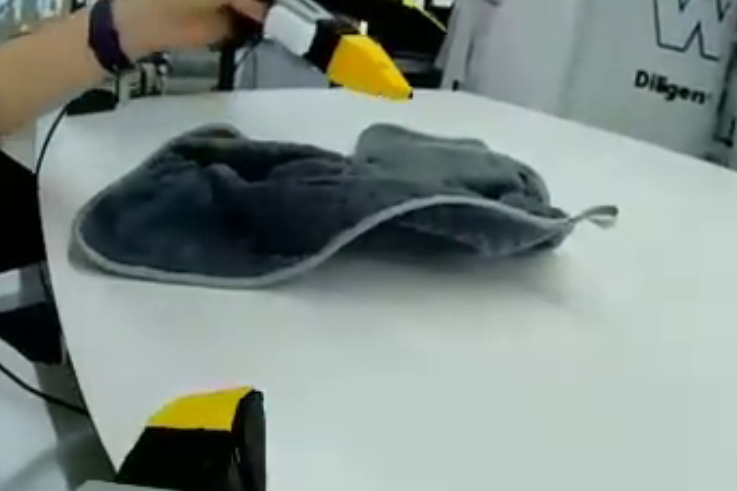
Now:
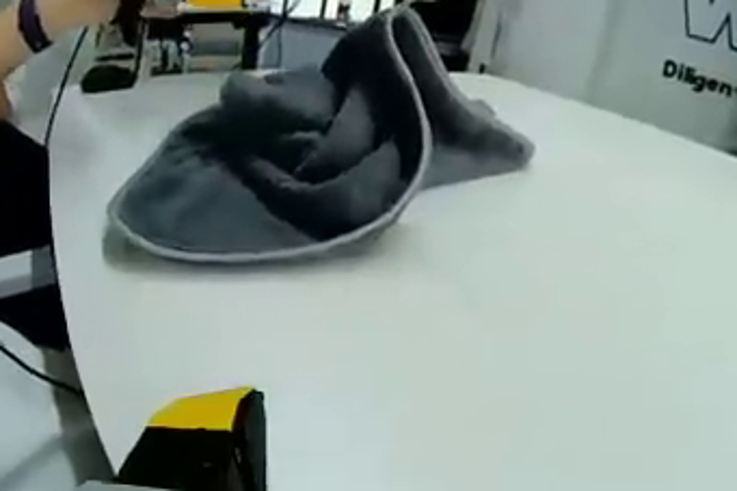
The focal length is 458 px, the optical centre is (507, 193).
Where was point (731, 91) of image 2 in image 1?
[704, 99]
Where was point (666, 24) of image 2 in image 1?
[637, 35]
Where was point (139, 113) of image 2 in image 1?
[122, 135]
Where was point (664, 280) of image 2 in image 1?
[627, 278]
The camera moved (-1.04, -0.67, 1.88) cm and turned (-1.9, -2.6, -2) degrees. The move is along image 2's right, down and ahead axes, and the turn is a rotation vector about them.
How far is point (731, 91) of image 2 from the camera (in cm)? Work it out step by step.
In image 1: (704, 99)
Lens distortion: too large to triangulate
Depth ≈ 244.4 cm
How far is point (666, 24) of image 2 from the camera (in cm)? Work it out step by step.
In image 1: (637, 35)
Lens distortion: too large to triangulate
Depth ≈ 256.8 cm
